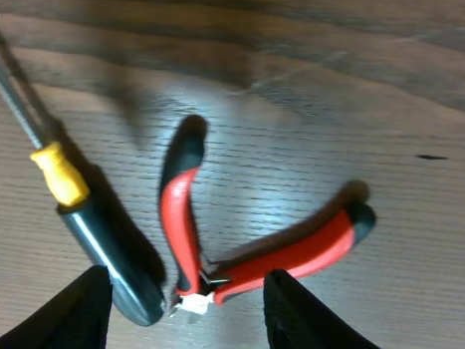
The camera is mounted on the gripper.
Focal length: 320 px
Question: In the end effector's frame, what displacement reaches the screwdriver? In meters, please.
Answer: 0.022 meters left; 0.040 meters down; 0.033 meters forward

